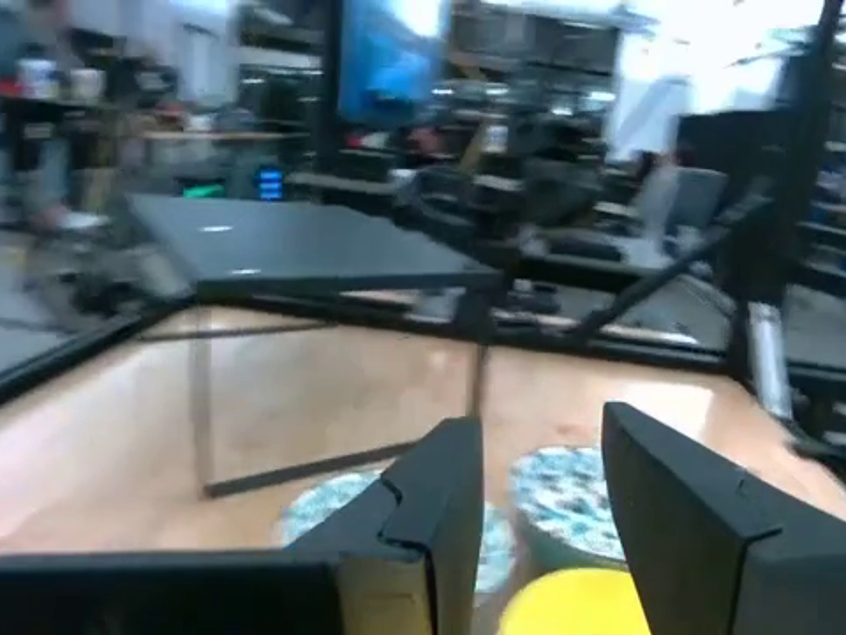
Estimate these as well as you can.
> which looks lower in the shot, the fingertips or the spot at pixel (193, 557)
the spot at pixel (193, 557)
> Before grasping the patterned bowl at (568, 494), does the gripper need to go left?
no
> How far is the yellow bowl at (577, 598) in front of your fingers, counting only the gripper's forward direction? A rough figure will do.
12 centimeters
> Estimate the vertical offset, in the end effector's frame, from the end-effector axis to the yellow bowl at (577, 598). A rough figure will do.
down: 17 centimeters
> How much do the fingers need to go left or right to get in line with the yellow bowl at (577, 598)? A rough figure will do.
right: 4 centimeters
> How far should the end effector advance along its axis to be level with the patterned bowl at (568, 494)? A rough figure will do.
21 centimeters
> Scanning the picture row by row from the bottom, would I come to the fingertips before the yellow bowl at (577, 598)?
no
